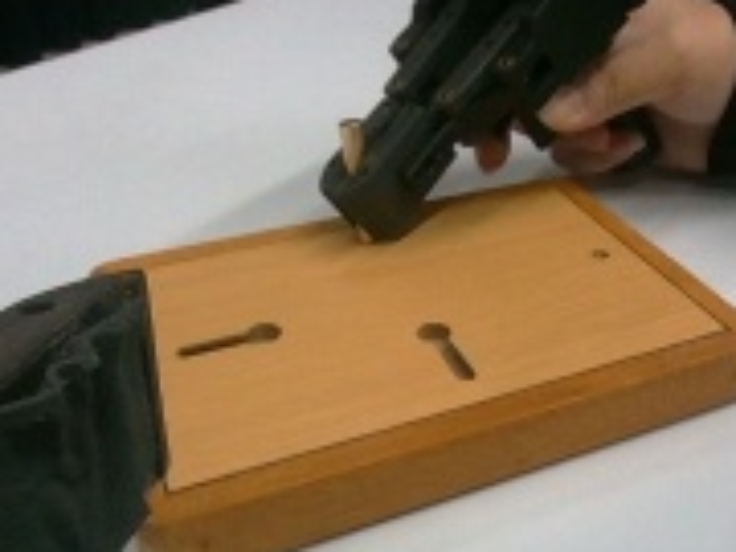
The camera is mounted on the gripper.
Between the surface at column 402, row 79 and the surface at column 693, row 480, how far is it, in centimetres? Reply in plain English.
Straight line: 16.3 cm.
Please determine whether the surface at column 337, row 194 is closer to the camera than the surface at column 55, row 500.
no
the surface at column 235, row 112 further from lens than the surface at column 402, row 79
yes
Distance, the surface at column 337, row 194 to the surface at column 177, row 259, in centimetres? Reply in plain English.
5.5 cm or so.
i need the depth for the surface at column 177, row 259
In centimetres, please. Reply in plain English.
It's 29.5 cm away.
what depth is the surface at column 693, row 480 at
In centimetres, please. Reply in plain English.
About 22.3 cm.
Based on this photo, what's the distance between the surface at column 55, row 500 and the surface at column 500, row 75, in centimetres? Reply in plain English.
Close to 22.7 cm.
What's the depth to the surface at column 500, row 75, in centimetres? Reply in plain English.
Approximately 27.9 cm.
